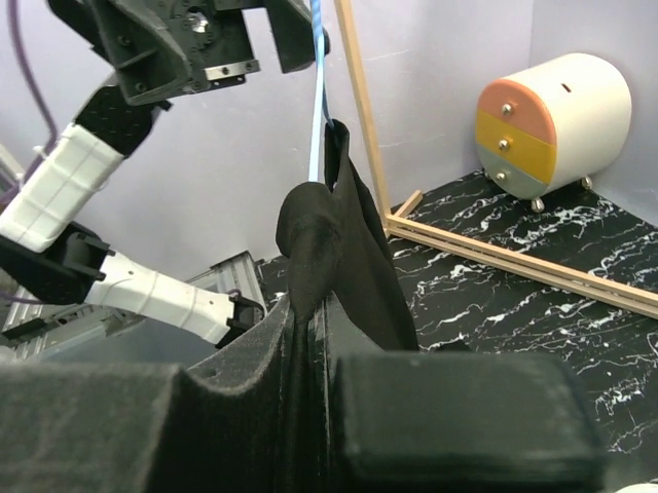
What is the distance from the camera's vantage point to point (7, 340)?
3.097 feet

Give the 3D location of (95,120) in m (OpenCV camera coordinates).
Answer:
(-0.220, -0.122, 0.376)

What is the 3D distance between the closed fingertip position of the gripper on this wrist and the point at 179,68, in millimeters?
167

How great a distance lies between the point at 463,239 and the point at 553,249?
169 millimetres

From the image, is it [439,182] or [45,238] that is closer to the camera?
[45,238]

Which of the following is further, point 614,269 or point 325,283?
point 614,269

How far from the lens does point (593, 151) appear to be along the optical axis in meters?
0.730

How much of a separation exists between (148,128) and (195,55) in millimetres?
122

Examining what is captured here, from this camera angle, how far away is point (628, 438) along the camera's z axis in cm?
49.7

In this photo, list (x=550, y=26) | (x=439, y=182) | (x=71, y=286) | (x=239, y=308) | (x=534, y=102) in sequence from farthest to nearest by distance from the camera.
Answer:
(x=439, y=182) > (x=550, y=26) > (x=534, y=102) > (x=239, y=308) > (x=71, y=286)

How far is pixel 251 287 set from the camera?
868mm

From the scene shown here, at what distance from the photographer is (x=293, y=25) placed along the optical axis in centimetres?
28.7

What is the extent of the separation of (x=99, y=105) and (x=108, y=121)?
1.6 cm

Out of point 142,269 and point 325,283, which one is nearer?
point 325,283

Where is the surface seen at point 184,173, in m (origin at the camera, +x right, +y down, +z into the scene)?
(-0.285, -0.152, 0.790)

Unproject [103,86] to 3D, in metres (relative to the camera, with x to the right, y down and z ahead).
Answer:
(-0.202, -0.146, 0.356)

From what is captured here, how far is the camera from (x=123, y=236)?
2.717 feet

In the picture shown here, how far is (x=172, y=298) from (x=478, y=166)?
0.793 m

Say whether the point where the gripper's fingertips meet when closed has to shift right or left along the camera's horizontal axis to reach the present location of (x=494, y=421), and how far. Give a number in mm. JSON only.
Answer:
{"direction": "right", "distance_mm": 21}

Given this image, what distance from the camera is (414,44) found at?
0.783m

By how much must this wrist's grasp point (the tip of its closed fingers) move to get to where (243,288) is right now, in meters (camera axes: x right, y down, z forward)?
(-0.179, 0.064, 0.723)

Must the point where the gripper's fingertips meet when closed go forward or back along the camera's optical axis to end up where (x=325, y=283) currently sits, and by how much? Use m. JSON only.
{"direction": "back", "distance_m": 0.021}

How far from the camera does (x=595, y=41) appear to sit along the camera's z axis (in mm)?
728

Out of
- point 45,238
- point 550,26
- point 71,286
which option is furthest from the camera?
point 550,26

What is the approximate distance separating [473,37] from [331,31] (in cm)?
30.5

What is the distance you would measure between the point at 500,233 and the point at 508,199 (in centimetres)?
11.1

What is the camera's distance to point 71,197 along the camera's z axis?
1.409 ft
